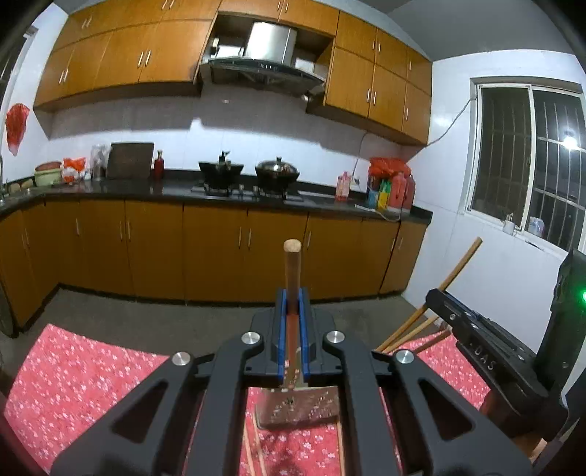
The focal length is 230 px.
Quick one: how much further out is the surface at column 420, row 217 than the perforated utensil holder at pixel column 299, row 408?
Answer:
1.57 m
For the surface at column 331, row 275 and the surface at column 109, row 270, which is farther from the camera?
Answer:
The surface at column 331, row 275
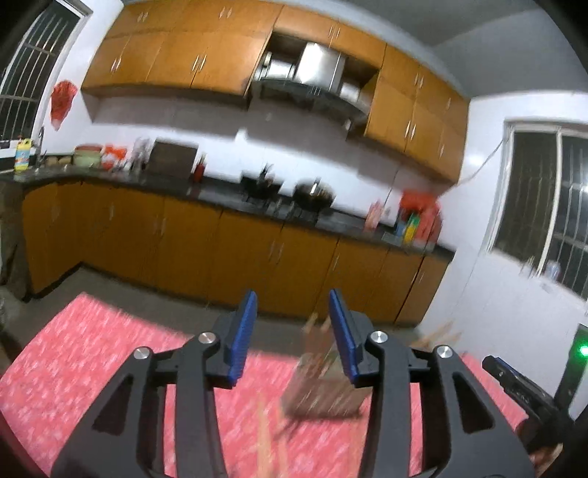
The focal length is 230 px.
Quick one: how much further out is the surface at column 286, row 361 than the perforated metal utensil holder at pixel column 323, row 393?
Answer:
0.16 m
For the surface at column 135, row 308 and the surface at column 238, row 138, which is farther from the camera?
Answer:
The surface at column 238, row 138
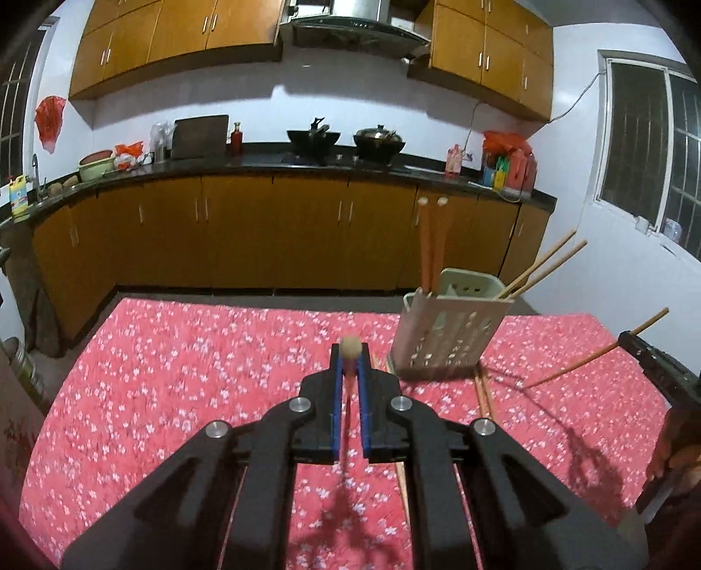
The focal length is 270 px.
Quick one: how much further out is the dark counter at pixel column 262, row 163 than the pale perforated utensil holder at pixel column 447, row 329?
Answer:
0.93 m
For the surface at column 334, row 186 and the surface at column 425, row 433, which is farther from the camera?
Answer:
The surface at column 334, row 186
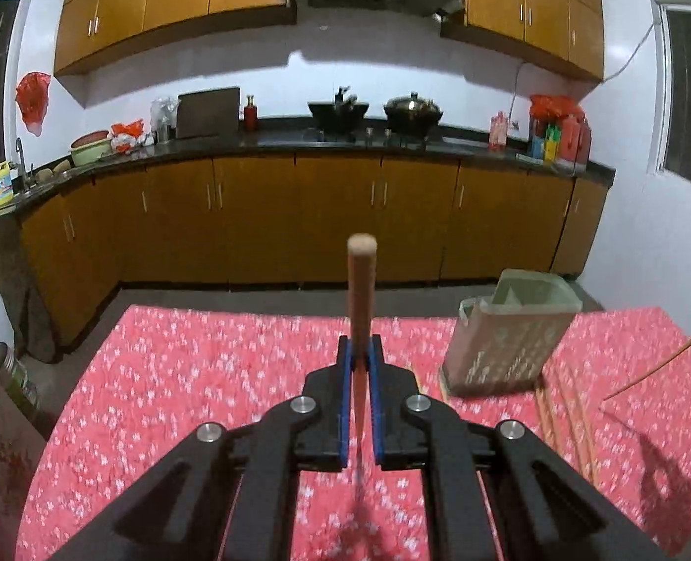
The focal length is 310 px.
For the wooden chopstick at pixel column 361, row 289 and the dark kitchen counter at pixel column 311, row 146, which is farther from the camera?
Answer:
The dark kitchen counter
